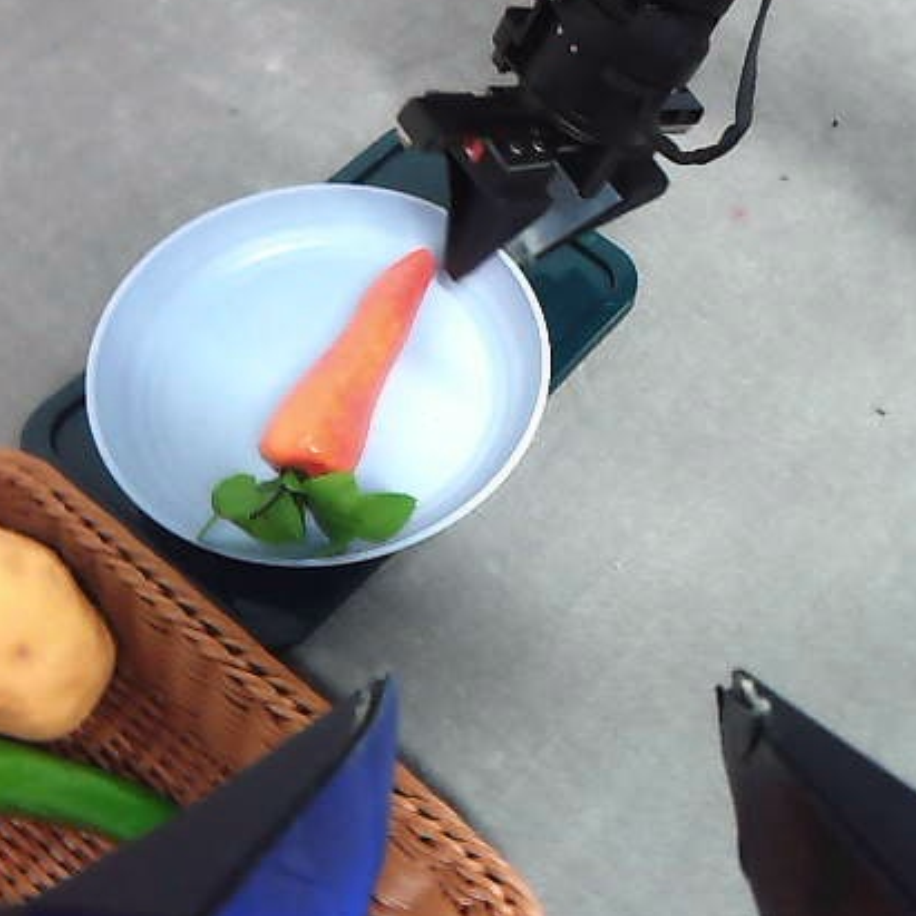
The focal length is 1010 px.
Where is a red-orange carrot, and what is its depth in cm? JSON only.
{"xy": [348, 371], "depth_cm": 44.0}
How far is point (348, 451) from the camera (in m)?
0.421
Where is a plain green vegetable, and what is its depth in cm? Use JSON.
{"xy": [10, 776], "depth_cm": 35.4}
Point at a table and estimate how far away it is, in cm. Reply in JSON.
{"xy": [905, 371], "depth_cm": 50.7}
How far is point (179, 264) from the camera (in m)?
0.480
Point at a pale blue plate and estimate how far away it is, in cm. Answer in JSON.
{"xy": [190, 326], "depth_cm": 48.2}
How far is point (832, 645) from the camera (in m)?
0.440
